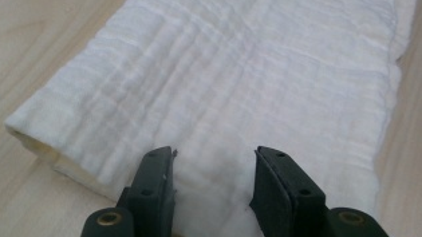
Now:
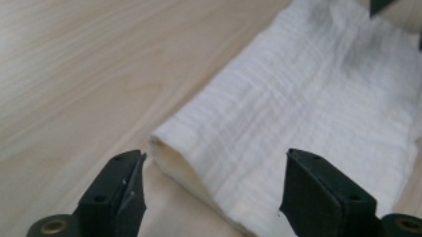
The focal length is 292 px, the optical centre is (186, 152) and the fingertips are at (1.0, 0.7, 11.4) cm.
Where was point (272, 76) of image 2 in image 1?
[196, 1]
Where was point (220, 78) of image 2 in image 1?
[118, 15]
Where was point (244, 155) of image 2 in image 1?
[163, 126]
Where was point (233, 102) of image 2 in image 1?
[137, 50]
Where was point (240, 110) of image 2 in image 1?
[149, 60]
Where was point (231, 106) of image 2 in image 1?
[133, 56]
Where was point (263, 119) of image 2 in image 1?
[187, 67]
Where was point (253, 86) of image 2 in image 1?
[168, 20]
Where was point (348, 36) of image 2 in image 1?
out of view
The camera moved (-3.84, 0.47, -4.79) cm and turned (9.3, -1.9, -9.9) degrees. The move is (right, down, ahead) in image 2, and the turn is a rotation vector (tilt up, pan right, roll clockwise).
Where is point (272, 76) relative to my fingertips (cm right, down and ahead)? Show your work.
Match in image 1: (196, 1)
Lens distortion: small
With the camera's turn undone = (196, 1) rotated by (-9.3, 1.9, 9.9) degrees = (225, 61)
Shift in x = 225 - 272 = -47 px
Pixels from centre = 225 - 186 = 39 px
Depth = (focal length × move right - pixels from centre × move ahead) / shift = (292 × (-3.84) - 39 × (-4.79)) / (-47) = (-1121.28 - (-186.81)) / (-47) = -934.47 / (-47) = 19.9 cm
Right of the camera = (x - centre x) × depth / focal length = (272 - 186) × 19.9 / 292 = 5.9 cm
Down from the camera = (y - centre y) × depth / focal length = (76 - 152) × 19.9 / 292 = -5.2 cm
From the fingertips = (right, down, depth) - fingertips = (5.9, -5.2, 19.9) - (1.0, 0.7, 11.4) = (4.9, -5.9, 8.5) cm
Between the fingers? no
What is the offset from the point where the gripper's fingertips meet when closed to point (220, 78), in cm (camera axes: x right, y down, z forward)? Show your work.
Match in image 1: (118, 15)
Lens distortion: small
With the camera's turn undone = (118, 15) rotated by (-9.3, 1.9, 9.9) degrees = (151, 62)
Shift in x = 151 - 220 = -69 px
Pixels from centre = 151 - 186 = -35 px
Depth = (focal length × move right - pixels from centre × move ahead) / shift = (292 × (-3.84) - (-35) × (-4.79)) / (-69) = (-1121.28 - 167.65) / (-69) = -1288.93 / (-69) = 18.7 cm
Right of the camera = (x - centre x) × depth / focal length = (220 - 186) × 18.7 / 292 = 2.2 cm
Down from the camera = (y - centre y) × depth / focal length = (78 - 152) × 18.7 / 292 = -4.7 cm
From the fingertips = (right, down, depth) - fingertips = (2.2, -4.7, 18.7) - (1.0, 0.7, 11.4) = (1.2, -5.4, 7.3) cm
Between the fingers? no
